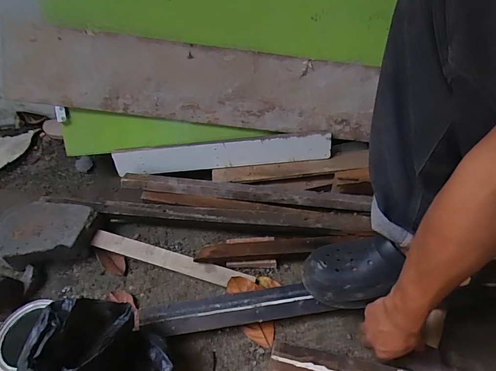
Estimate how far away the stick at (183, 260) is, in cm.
69.8
